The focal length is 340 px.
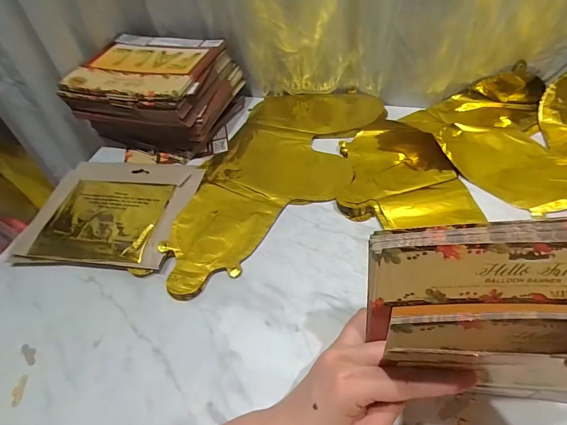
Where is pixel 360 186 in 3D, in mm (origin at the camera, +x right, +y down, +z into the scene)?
(104, -34, 449)

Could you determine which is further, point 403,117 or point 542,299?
point 403,117

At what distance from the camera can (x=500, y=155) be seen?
1.490ft

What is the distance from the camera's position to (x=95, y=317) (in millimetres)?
391

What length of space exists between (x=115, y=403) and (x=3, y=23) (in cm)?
49.0

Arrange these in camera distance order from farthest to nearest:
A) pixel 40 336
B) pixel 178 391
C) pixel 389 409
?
pixel 40 336 → pixel 178 391 → pixel 389 409

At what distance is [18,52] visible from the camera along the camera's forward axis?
49.5 cm

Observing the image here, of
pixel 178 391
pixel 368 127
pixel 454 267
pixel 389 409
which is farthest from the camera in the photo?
pixel 368 127

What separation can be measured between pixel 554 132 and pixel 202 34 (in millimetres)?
582

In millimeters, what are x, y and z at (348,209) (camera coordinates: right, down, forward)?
(83, -3, 427)

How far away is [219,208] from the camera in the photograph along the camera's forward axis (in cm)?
46.1

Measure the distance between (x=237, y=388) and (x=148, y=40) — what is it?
1.828 ft

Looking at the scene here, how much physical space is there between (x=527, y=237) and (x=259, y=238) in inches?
11.40

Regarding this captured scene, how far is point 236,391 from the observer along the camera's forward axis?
1.059ft

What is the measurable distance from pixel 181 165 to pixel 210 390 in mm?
317

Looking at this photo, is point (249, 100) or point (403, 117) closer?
point (403, 117)

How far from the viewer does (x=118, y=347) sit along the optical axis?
37.1cm

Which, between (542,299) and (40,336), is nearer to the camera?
(542,299)

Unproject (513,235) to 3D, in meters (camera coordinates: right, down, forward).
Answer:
(0.146, 0.015, 0.205)

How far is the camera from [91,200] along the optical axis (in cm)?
47.1

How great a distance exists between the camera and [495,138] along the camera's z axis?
18.37 inches

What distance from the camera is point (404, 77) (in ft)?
1.732

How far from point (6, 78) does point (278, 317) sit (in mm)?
543
